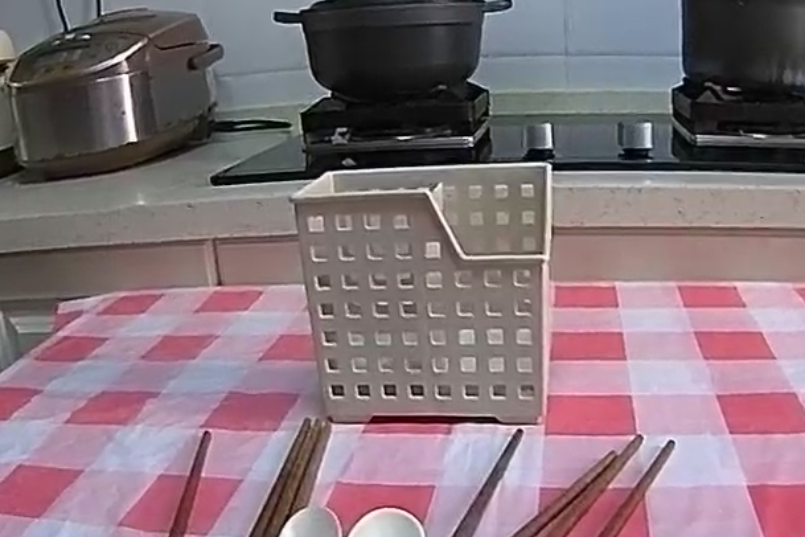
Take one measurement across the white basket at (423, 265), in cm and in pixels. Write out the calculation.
Real size: about 14.5 cm
Edge pixels: (306, 292), (547, 292)
Size in pixels = 547 - 306 = 241 px
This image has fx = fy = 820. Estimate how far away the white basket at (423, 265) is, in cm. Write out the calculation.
Depth = focal length * real size / size in pixels = 820 * 14.5 / 241 = 49.3 cm
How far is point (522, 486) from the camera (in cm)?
44.0
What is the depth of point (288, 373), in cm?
60.1
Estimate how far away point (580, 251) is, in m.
0.756
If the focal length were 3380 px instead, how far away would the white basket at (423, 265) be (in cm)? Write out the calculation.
Depth = focal length * real size / size in pixels = 3380 * 14.5 / 241 = 203.4 cm
